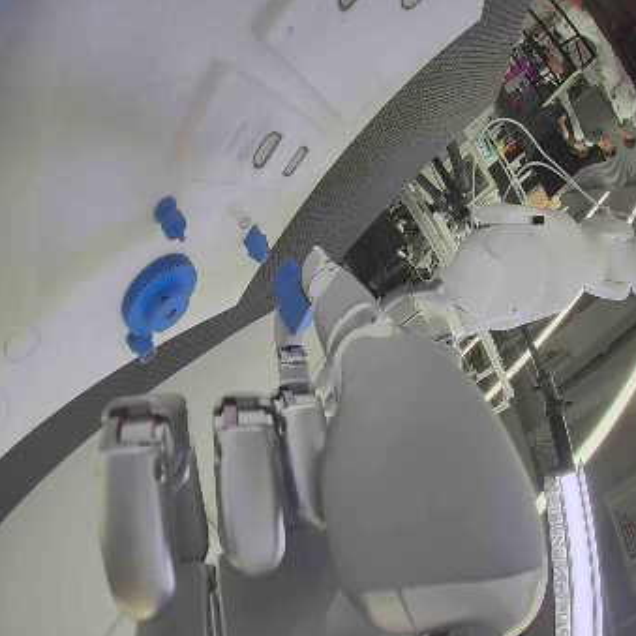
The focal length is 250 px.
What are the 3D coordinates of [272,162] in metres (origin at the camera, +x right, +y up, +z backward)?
(-0.034, 0.092, -0.177)

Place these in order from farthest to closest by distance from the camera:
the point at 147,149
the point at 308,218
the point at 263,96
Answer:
1. the point at 308,218
2. the point at 263,96
3. the point at 147,149

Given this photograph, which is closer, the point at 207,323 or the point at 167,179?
the point at 167,179

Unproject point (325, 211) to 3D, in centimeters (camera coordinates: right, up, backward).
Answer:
(0.9, 12.3, -35.9)

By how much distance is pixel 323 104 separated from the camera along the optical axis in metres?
0.16

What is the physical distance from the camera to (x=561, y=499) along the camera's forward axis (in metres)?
0.34

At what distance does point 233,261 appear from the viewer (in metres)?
0.26

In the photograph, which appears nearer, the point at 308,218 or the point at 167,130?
the point at 167,130

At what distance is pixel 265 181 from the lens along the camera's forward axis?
191mm

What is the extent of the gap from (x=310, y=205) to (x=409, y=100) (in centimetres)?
15.5

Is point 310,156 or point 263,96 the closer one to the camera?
point 263,96

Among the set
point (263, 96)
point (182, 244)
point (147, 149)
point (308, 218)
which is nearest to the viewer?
point (147, 149)

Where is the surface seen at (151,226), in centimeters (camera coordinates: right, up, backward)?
(-10.0, 4.7, -13.5)

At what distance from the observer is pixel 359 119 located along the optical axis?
20.2 centimetres

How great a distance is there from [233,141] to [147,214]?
0.193 feet

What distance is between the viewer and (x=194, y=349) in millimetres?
371

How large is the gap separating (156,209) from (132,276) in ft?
0.15

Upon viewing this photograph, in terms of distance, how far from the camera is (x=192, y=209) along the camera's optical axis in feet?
0.51

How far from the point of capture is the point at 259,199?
210mm

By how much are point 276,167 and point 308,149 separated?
30 millimetres

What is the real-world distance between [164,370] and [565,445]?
33.02 inches

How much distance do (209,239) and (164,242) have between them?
4.6cm

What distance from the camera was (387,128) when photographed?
274 mm
